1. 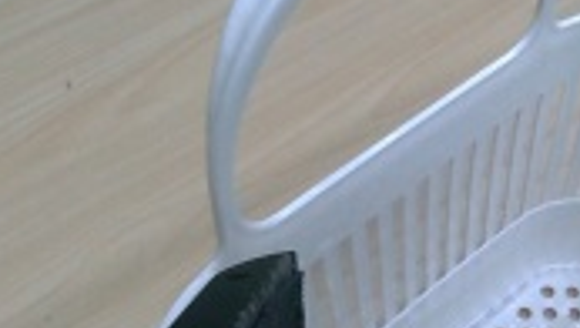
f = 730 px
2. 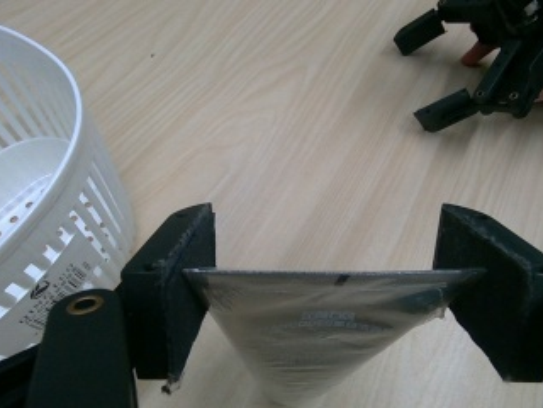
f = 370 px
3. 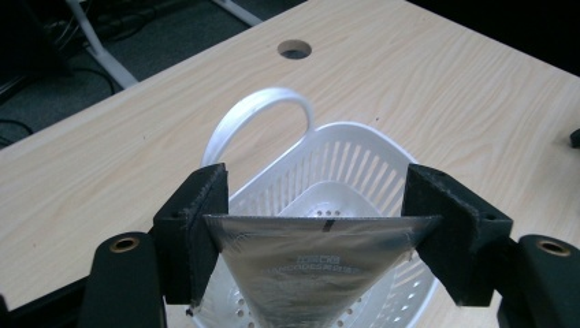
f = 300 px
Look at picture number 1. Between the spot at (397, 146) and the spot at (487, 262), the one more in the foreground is the spot at (397, 146).
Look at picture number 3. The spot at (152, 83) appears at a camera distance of 37.5 cm.
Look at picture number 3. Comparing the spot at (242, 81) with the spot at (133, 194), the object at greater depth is the spot at (242, 81).
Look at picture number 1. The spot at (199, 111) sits 30.6 cm from the camera.
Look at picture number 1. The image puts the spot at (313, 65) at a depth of 31.7 cm.
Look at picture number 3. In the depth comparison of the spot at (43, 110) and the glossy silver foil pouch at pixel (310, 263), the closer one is the glossy silver foil pouch at pixel (310, 263).
